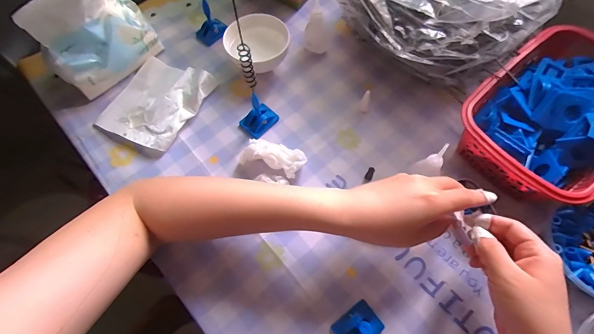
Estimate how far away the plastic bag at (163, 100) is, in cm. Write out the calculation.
Edge pixels: (191, 67), (129, 142)
Physical span ≈ 13.1 cm
Apparent span = √((191 − 129)² + (142 − 67)²) = 97 px
Focal length ≈ 320 px
Distance from the camera = focal length × physical span / apparent span = 320 × 13.1 / 97 = 43.2 cm
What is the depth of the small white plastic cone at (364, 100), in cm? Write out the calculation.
Edge pixels: (367, 90), (363, 112)
Physical span ≈ 3.0 cm
Apparent span = √((367 − 363)² + (112 − 90)²) = 22 px
Distance from the camera = focal length × physical span / apparent span = 320 × 3.0 / 22 = 43.6 cm
